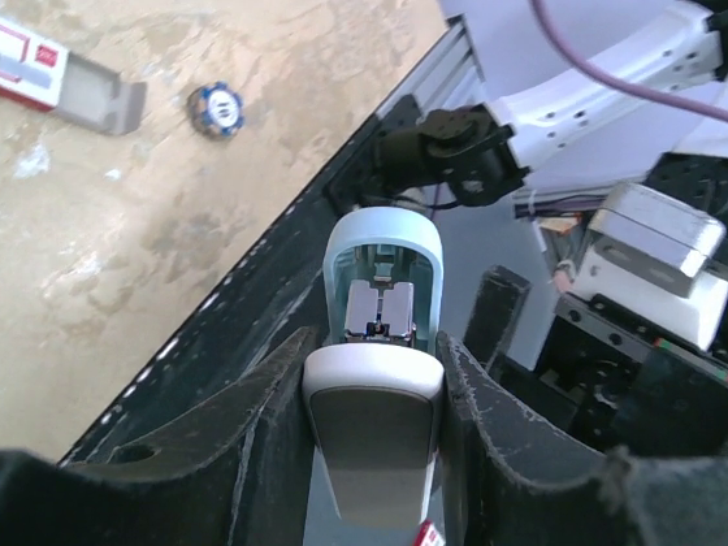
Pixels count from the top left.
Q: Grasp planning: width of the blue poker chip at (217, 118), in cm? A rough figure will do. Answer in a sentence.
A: The real-world width of the blue poker chip at (217, 118) is close to 4cm.
